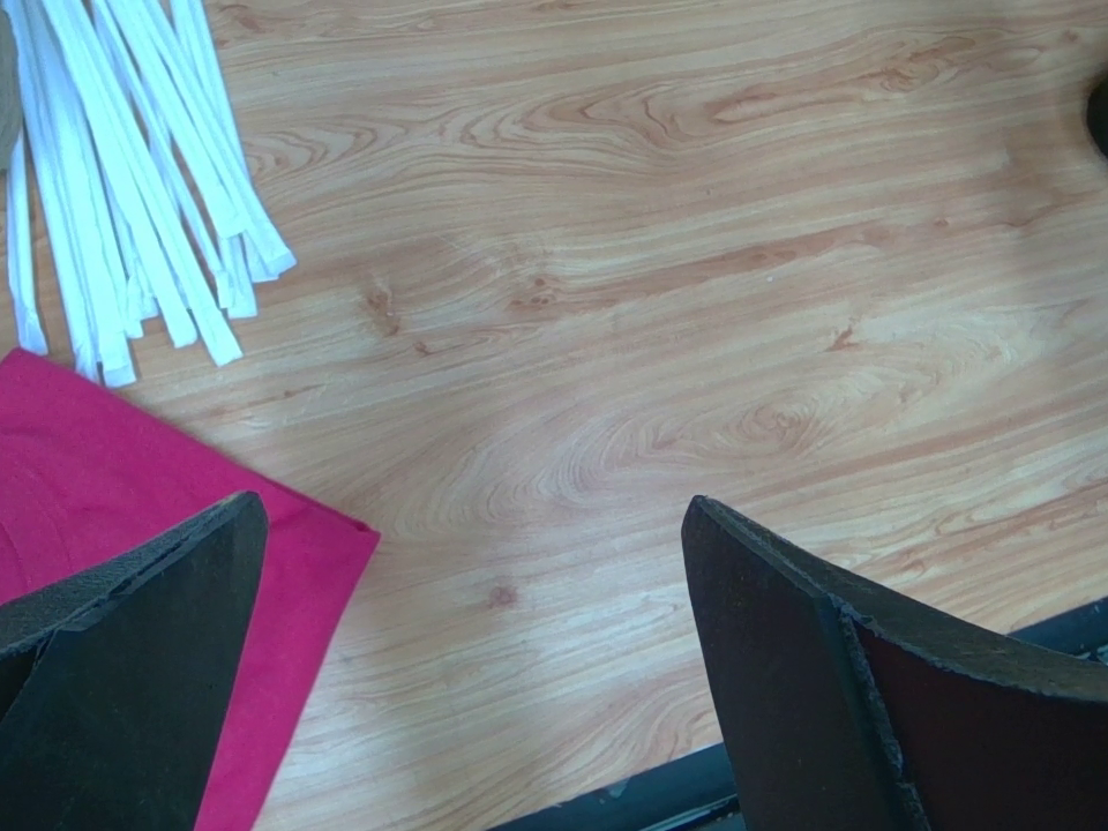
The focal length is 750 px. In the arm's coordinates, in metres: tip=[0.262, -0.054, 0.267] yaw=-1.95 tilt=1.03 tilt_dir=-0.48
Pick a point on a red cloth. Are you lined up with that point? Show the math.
Red cloth: pixel (43, 477)
Where the gripper would land, going straight down: (396, 526)
Error right in the picture ≈ -0.170 m
Error up in the picture ≈ 0.021 m
Picture right, in the arm's axes = (cos(yaw), sin(yaw)) = (cos(-1.95), sin(-1.95)) = (-0.370, -0.929)
Picture up, in the arm's axes = (-sin(yaw), cos(yaw)) = (0.929, -0.370)
Move = error right × picture right + error up × picture up = -0.170 × (-0.370, -0.929) + 0.021 × (0.929, -0.370) = (0.082, 0.150) m
Target = tip + move = (0.262, -0.054) + (0.082, 0.150) = (0.344, 0.096) m
Length of the move = √(0.082² + 0.150²) = 0.171 m
Lined up (within 0.02 m)? 0.171 ≥ 0.02, so no
